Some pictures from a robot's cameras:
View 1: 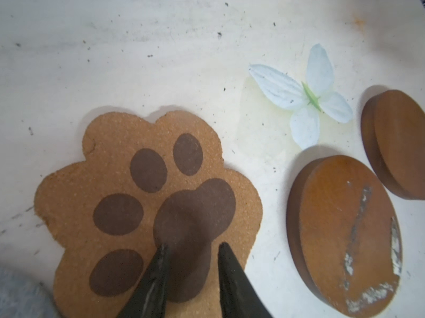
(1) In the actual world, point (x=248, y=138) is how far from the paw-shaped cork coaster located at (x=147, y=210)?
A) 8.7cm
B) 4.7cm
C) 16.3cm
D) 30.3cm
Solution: A
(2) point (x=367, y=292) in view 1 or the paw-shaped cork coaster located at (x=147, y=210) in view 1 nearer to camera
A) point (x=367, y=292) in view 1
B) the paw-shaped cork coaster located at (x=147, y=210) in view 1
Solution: B
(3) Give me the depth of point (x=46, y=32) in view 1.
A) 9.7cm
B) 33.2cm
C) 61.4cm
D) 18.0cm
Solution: A
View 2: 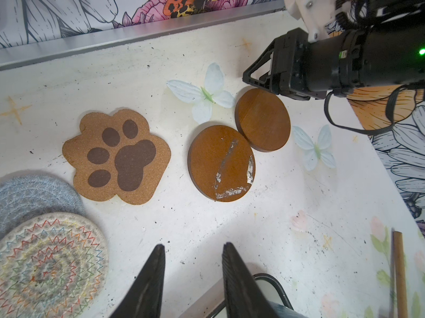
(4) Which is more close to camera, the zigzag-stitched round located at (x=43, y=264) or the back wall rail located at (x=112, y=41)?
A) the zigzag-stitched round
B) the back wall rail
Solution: A
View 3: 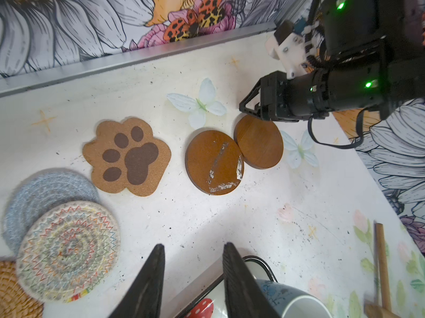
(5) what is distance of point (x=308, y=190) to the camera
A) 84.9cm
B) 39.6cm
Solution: B
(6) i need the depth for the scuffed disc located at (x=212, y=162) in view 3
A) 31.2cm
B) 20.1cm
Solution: A
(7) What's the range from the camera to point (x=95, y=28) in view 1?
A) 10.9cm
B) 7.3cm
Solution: A
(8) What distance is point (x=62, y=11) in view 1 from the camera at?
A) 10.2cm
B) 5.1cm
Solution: A
